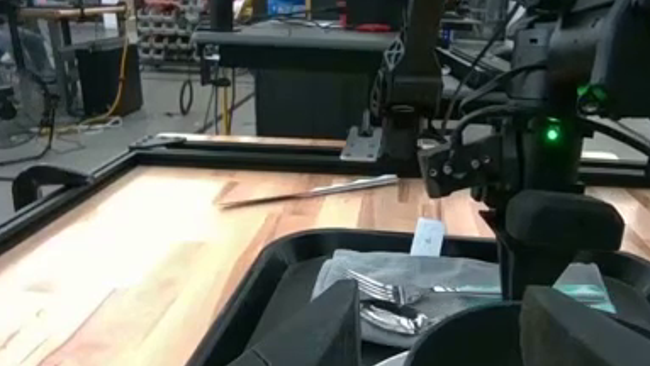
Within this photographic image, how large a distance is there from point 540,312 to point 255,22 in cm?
135.3

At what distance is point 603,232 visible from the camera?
32.1 centimetres

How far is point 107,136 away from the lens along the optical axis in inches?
145.83

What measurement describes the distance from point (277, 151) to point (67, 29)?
3.592 metres

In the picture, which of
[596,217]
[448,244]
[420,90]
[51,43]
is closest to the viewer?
[596,217]

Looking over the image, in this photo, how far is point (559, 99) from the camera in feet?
1.120

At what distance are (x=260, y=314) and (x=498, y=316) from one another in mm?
206

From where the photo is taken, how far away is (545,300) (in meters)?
0.091

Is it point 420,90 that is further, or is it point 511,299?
point 420,90

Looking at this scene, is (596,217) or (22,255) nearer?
(596,217)

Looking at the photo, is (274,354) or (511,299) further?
(511,299)

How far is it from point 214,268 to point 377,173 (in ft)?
1.063

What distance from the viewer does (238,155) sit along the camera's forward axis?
0.813 m

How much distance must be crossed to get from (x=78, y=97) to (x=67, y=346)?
389.6cm

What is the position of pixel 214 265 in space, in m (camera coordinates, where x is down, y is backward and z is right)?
(0.078, -0.528, -0.102)

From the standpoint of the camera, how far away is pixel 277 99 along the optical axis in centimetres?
224.5

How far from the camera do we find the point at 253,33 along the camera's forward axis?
120.4cm

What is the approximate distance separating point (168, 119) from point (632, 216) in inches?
148.82

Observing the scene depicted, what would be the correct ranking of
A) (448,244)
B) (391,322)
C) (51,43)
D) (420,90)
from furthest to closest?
(51,43) > (420,90) > (448,244) > (391,322)

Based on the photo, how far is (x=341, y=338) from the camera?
3.19 inches

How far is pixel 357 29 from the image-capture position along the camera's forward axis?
1.251 metres

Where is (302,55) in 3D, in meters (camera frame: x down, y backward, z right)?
(-0.257, -1.135, -0.041)

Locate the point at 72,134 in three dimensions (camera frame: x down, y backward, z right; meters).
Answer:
(-0.306, -3.775, -1.615)
